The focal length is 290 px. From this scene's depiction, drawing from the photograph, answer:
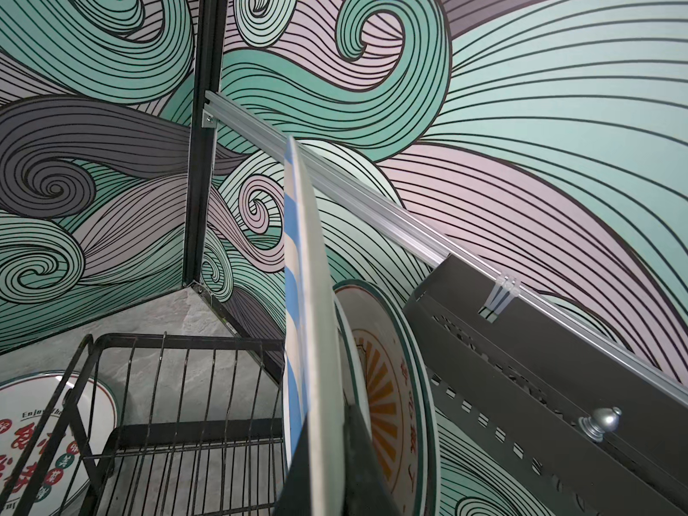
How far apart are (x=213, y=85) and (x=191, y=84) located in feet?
0.121

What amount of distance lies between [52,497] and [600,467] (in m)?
0.544

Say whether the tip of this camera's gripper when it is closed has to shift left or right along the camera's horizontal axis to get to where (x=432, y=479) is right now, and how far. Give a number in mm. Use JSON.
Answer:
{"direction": "right", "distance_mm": 50}

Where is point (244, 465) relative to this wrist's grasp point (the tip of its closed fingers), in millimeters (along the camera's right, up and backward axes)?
(-142, -235, -329)

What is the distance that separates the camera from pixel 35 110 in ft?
1.183

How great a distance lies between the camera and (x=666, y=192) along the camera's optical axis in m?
0.243

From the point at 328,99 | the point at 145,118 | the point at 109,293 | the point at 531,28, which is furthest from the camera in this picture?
the point at 109,293

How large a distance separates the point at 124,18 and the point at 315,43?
26.5 cm

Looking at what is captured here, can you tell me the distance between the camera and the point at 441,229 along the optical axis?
1.161 feet

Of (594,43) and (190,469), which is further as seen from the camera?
(190,469)

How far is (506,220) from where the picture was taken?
31.2 cm

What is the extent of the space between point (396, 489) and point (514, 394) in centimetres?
9.4

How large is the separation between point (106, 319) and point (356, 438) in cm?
63.6

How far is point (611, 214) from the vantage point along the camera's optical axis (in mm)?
265

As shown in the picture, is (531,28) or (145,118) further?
(145,118)

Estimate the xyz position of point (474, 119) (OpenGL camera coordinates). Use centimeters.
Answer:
(13.4, 13.5, -30.5)

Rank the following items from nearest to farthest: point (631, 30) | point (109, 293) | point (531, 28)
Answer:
point (631, 30) < point (531, 28) < point (109, 293)

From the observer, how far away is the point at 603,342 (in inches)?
10.73

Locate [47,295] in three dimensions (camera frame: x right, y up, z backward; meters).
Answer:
(-0.517, -0.060, -0.485)

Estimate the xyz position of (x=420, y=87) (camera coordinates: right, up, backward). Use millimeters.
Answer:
(85, 178, -325)

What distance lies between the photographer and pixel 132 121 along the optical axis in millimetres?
450

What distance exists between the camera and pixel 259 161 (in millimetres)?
497

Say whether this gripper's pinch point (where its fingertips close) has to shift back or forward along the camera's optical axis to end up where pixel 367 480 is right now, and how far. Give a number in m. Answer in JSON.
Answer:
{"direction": "back", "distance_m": 0.028}

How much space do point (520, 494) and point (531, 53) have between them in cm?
47.9

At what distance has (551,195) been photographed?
286 mm

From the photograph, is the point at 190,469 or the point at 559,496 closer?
the point at 559,496

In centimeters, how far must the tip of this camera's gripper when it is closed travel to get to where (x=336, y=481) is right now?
3.2
